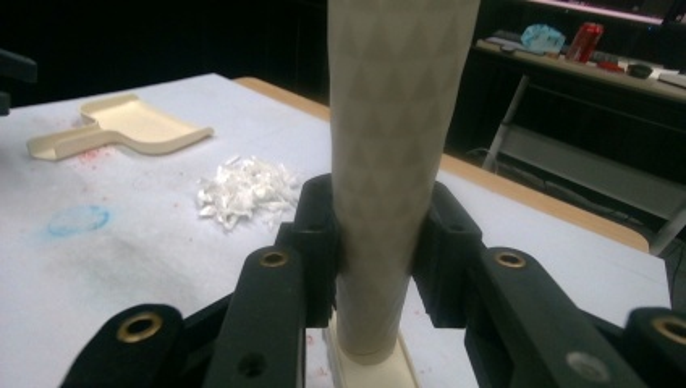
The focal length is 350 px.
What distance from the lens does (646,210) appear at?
1.443 meters

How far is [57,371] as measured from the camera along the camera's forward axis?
0.731ft

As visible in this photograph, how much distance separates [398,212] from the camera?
0.259 ft

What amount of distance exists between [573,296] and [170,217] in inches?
16.17

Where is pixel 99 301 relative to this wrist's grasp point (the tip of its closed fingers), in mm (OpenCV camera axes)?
(-195, 76, 155)

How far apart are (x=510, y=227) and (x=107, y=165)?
19.18 inches

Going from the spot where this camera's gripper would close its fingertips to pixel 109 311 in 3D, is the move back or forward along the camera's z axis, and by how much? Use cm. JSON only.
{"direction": "forward", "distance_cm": 14.9}

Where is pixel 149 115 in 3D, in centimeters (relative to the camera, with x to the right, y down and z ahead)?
(-29.5, -12.0, 53.6)

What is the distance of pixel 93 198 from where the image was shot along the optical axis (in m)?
0.363

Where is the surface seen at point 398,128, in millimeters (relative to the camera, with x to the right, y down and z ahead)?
(11, -12, 66)

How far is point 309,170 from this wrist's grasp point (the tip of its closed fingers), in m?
0.366

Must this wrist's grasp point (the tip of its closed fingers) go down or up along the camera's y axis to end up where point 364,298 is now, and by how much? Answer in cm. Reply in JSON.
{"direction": "down", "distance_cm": 2.3}

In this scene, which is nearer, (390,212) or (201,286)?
(390,212)

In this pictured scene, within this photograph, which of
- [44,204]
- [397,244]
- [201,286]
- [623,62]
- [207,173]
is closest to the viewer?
[397,244]

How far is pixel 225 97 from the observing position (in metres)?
0.642

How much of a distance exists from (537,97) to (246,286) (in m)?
1.727

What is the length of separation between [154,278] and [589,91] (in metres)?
1.170

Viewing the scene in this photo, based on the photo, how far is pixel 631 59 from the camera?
136.1cm

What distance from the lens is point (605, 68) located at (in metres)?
1.080

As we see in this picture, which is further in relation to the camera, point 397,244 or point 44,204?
point 44,204

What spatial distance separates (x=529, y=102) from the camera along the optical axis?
5.004 feet

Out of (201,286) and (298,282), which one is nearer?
(298,282)

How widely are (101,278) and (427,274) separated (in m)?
0.300

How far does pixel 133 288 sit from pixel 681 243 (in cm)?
193.9

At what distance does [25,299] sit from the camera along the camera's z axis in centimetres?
26.0

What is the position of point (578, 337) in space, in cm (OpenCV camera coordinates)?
(3.5, 2.1, 5.2)

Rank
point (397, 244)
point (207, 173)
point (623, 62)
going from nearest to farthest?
1. point (397, 244)
2. point (207, 173)
3. point (623, 62)
